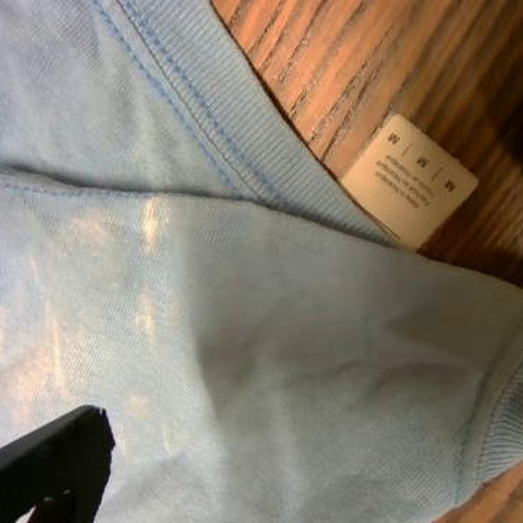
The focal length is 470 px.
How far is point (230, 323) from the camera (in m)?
0.13
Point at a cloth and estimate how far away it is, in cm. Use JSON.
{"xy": [132, 263], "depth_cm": 13.3}
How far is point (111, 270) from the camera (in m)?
0.14
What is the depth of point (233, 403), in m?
0.14
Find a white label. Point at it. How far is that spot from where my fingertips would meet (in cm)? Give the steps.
Where the fingertips would meet: pixel (328, 433), depth ≈ 9.5 cm
White label: pixel (410, 183), depth ≈ 11.4 cm
Ahead = object depth - fingertip depth = 11.4 - 9.5 = 1.9 cm
Right of the fingertips ≈ 2.0 cm
Down from the fingertips ≈ -5.3 cm
Distance = √(ahead² + right² + down²) = √(1.9² + 2.0² + (-5.3)²) = 6.0 cm
